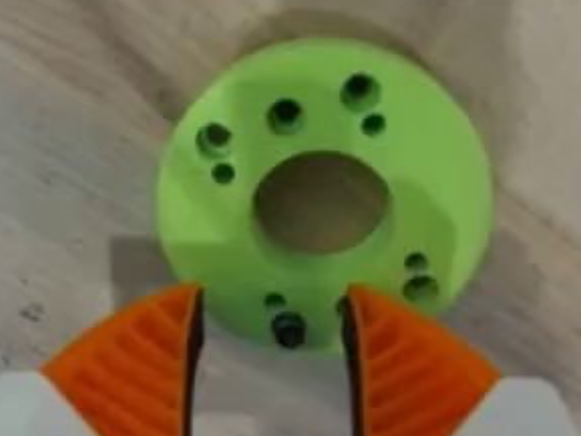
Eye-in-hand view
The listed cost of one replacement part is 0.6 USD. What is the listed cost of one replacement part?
0.6 USD
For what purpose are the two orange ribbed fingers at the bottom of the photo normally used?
They are normally used to grip and hold objects.
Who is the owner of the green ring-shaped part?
The photo does not show who owns the green part, so this cannot be determined.
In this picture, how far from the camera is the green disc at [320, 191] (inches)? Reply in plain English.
The green disc at [320, 191] has a depth from the camera of 7.8 in.
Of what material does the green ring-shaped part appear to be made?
It appears to be made of plastic.
